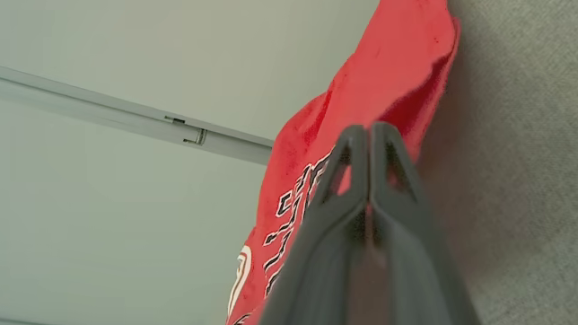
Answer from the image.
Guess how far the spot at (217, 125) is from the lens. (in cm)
78.6
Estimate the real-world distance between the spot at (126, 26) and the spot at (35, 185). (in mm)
425
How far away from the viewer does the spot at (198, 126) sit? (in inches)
31.0
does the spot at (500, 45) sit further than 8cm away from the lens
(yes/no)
Yes
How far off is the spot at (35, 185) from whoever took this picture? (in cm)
90.7
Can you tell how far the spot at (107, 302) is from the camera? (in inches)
49.1
